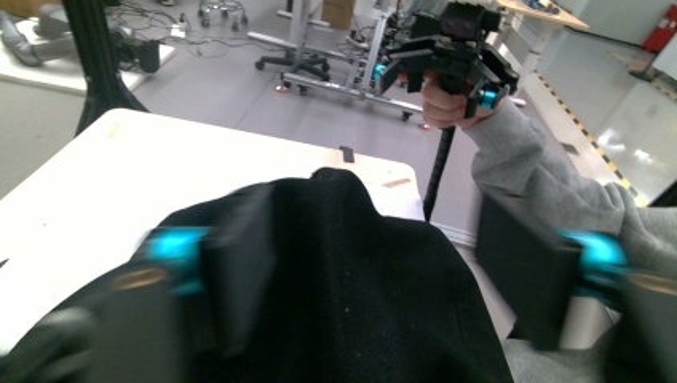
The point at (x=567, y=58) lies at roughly 13.2 feet from the camera.
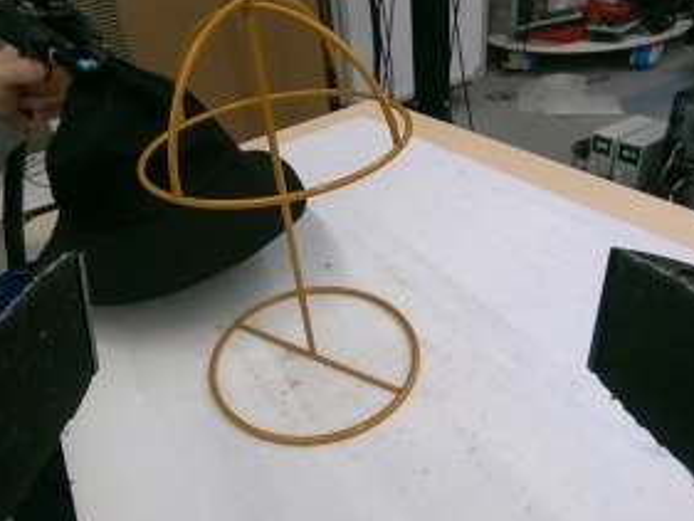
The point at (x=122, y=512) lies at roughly 1.0 feet from the camera.
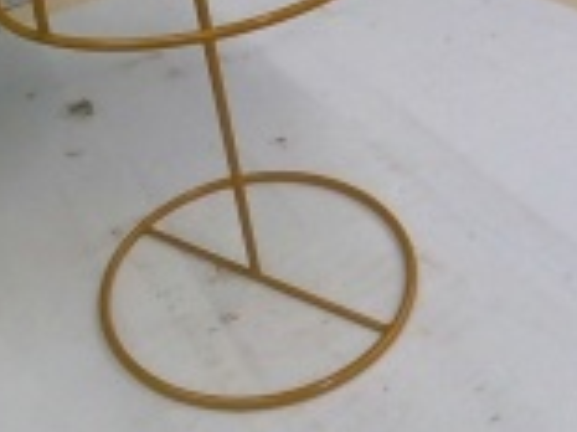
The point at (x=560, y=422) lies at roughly 1.1 feet from the camera.
